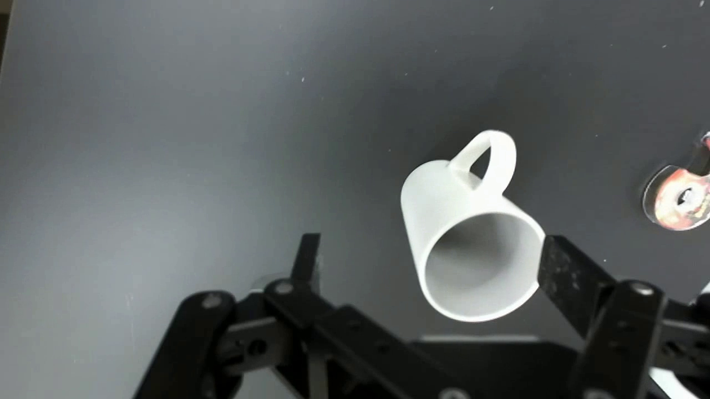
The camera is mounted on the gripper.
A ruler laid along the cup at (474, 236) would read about thirteen centimetres.
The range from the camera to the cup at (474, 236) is thirty-five centimetres.
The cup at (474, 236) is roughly eight centimetres across.
